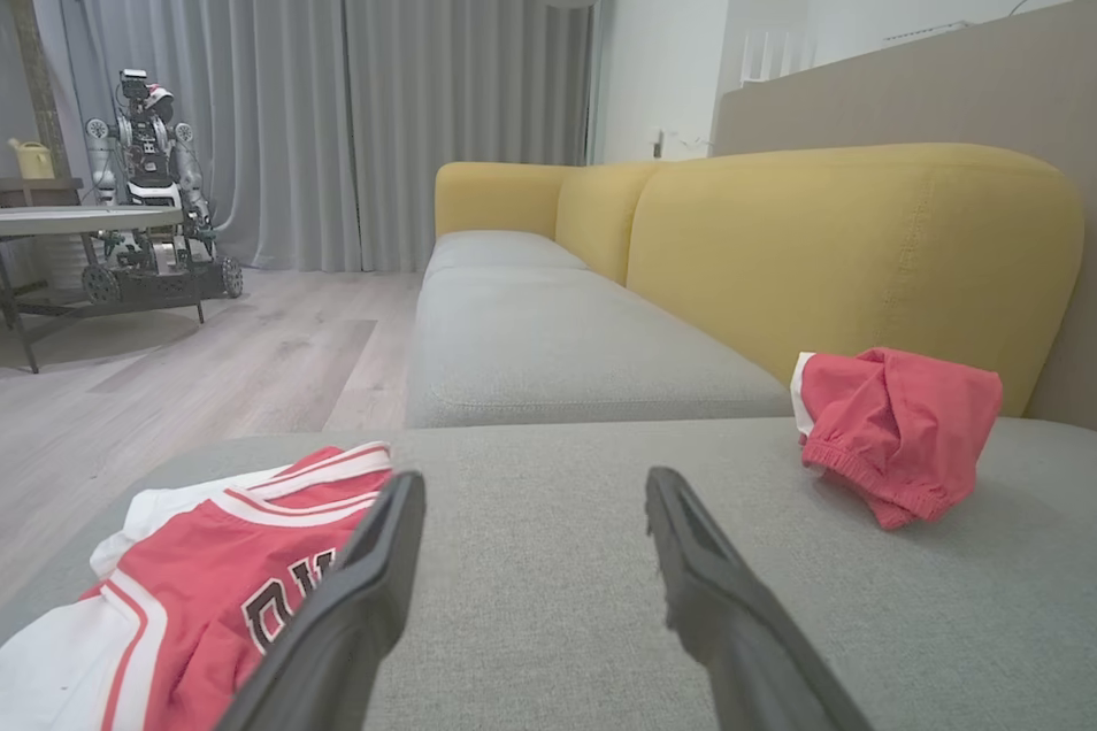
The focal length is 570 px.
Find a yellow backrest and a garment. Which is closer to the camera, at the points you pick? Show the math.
Yellow backrest: at (835, 251), depth: about 78.1 cm
Garment: at (896, 409), depth: about 38.7 cm
Compare the depths: 38.7 < 78.1
Closer to the camera: garment
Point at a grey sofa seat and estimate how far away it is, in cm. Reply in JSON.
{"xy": [544, 348], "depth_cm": 86.1}
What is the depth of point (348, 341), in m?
2.107
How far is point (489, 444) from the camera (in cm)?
51.0
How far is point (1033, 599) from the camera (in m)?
0.332
